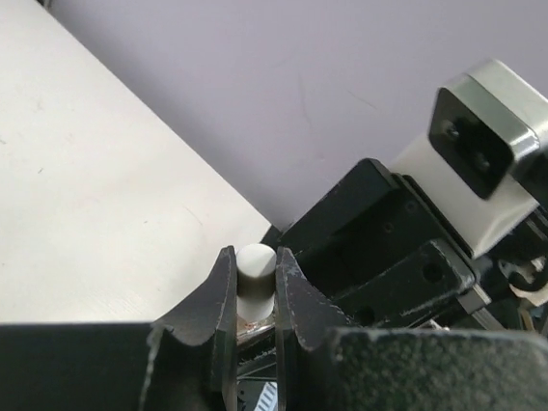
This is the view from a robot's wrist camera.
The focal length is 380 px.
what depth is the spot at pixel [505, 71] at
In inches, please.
About 5.8 in.
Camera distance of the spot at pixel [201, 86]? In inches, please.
Estimated at 30.0 in.
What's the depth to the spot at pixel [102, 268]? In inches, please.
Roughly 21.3 in.
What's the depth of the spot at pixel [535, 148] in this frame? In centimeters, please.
Looks like 13.7 cm.
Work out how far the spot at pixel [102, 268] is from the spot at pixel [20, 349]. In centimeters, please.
Looks like 56.3 cm.
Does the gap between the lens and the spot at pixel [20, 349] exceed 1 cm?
Yes
